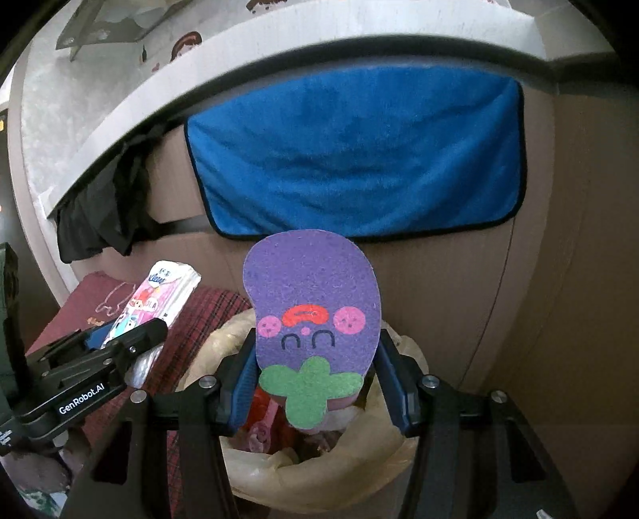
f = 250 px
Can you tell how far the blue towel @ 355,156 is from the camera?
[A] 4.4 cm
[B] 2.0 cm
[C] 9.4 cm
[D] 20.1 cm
D

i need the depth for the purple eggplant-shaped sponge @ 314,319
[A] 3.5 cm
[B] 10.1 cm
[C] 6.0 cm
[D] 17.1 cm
B

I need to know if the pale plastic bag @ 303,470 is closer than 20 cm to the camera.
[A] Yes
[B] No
A

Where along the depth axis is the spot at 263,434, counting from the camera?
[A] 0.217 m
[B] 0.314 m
A

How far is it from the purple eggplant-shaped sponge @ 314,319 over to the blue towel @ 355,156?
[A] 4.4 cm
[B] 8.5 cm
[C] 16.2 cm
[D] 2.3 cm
C

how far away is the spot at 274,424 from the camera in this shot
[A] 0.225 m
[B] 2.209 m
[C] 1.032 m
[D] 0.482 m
A

